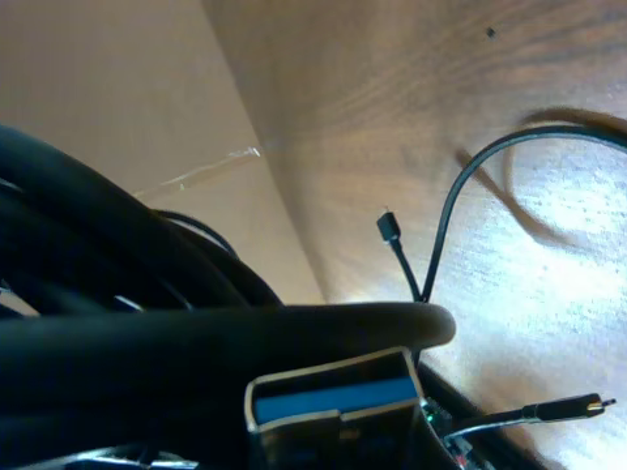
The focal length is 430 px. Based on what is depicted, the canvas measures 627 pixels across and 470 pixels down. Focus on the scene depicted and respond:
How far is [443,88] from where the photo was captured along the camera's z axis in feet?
0.856

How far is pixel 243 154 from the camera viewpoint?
0.920 metres

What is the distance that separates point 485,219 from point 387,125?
0.397ft

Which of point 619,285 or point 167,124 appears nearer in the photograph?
point 619,285

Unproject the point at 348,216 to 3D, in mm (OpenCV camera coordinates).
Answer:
(46, -25, 556)

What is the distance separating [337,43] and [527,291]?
259mm

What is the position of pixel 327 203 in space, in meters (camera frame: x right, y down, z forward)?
(0.021, -0.047, 0.628)

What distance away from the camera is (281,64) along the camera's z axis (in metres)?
0.549

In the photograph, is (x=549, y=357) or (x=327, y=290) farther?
(x=327, y=290)

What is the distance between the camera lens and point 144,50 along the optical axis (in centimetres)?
84.0

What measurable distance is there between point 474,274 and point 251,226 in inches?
26.97

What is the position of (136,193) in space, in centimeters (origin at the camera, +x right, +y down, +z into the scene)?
(-35.9, -8.4, 87.9)

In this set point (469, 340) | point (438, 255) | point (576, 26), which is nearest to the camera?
point (576, 26)

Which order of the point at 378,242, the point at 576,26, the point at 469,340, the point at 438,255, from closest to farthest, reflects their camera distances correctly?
the point at 576,26
the point at 438,255
the point at 469,340
the point at 378,242

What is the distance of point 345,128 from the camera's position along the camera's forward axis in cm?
44.0

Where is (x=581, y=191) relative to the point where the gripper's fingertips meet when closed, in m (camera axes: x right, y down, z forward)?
(0.125, -0.055, 0.101)

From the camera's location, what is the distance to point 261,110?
0.768 metres

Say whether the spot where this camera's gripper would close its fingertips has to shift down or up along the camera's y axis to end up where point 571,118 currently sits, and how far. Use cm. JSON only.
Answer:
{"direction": "up", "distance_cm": 8.7}

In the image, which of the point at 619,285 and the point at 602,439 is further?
the point at 602,439

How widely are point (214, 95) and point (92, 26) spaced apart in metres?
0.250

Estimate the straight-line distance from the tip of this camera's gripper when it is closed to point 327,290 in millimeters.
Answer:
838

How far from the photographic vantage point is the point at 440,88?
0.264 metres

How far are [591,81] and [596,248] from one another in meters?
0.082

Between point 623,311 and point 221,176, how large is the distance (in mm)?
812

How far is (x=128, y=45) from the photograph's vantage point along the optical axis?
831 mm

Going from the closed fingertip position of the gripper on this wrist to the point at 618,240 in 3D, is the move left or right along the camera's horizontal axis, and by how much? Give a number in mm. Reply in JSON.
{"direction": "right", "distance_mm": 137}

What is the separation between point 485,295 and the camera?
319 millimetres
